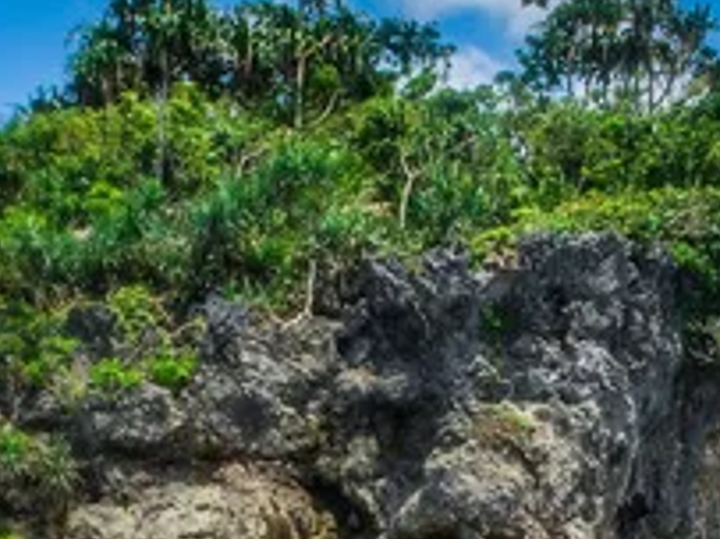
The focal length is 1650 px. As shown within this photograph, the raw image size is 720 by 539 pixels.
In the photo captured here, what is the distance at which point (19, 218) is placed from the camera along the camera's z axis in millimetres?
40050

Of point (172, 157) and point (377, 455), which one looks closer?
point (377, 455)

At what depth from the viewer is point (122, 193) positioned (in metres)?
41.6

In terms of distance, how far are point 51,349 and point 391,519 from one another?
8338 millimetres

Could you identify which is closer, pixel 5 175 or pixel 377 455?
pixel 377 455

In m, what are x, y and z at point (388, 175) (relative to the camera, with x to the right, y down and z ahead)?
(0.73, -2.40, 42.77)

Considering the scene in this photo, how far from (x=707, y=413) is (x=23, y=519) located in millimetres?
15154

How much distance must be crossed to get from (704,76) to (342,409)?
27400 millimetres

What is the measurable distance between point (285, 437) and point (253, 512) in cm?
191

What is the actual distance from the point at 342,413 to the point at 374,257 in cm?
351

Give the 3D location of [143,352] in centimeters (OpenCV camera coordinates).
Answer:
(-461, 178, 3516)

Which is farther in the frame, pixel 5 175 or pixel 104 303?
pixel 5 175

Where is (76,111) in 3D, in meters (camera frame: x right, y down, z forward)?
(-8.68, -4.80, 51.06)

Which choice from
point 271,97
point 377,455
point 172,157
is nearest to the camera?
point 377,455

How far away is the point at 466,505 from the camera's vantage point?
104 ft

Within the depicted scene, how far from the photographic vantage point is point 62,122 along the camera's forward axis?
48509 mm

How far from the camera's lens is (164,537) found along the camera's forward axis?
106ft

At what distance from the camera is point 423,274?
34.8 m

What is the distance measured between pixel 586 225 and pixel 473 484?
7097 mm

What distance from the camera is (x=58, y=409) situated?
3451 centimetres

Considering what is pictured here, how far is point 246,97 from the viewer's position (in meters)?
54.1

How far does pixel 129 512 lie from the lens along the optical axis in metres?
33.0

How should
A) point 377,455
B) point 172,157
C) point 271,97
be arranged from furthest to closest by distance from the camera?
point 271,97 → point 172,157 → point 377,455
